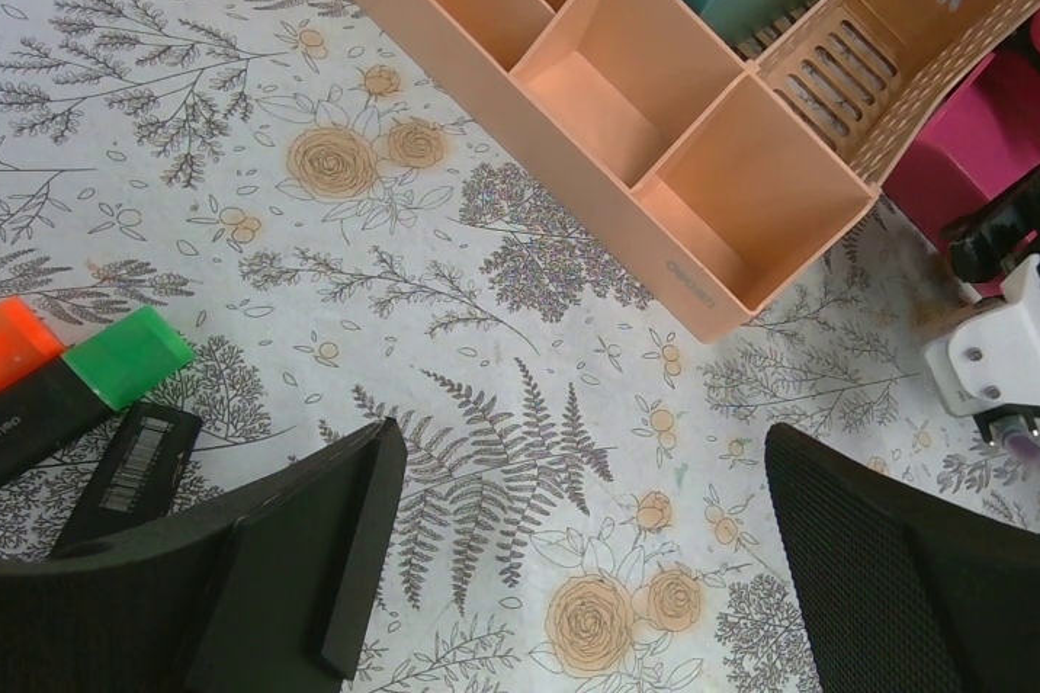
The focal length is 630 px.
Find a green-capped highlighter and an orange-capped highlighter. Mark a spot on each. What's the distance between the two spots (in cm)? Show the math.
Green-capped highlighter: pixel (96, 379), depth ≈ 21.5 cm
Orange-capped highlighter: pixel (15, 345), depth ≈ 21.1 cm
Gap across the image ≈ 2.7 cm
Depth gap = 21.5 − 21.1 = 0.4 cm
Distance = √(gap across the image² + depth gap²) = √(2.7² + 0.4²) = 2.7 cm
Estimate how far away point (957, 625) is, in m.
0.07
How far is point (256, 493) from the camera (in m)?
0.10
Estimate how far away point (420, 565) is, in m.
0.25
